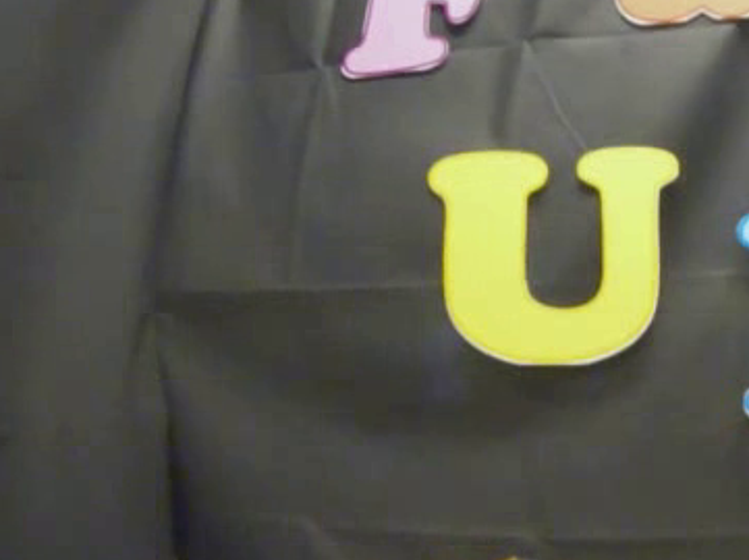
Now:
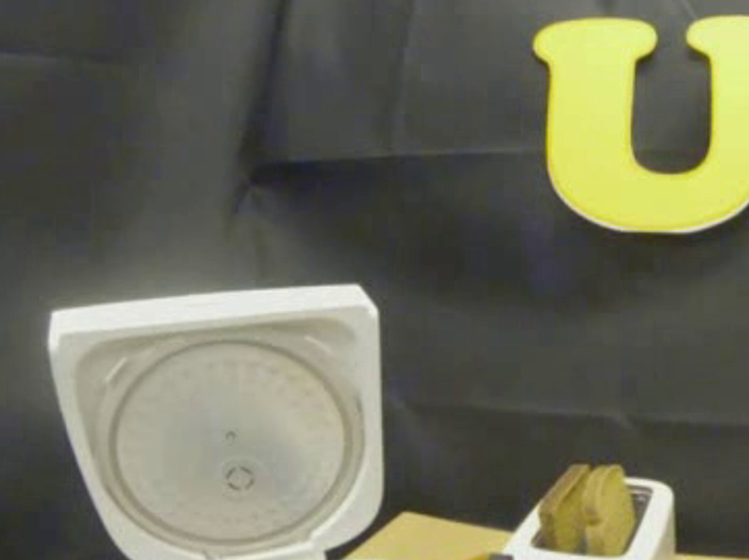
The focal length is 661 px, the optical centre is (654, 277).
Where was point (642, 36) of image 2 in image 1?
[533, 169]
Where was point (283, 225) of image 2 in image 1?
[187, 353]
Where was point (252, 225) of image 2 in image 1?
[156, 353]
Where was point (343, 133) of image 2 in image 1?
[244, 260]
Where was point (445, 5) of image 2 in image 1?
[339, 131]
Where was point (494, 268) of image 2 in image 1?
[398, 397]
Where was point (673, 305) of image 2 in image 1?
[573, 430]
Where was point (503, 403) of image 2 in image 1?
[416, 526]
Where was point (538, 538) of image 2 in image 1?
out of view
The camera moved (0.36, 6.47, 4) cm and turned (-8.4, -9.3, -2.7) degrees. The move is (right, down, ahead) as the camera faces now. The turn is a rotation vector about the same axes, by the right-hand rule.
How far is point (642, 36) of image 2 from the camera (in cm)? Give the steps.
Same point in image 1: (533, 169)
Lens distortion: too large to triangulate
Depth ≈ 90.5 cm
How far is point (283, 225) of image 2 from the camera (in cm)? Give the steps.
Same point in image 1: (187, 353)
Lens distortion: too large to triangulate
Depth ≈ 103.1 cm
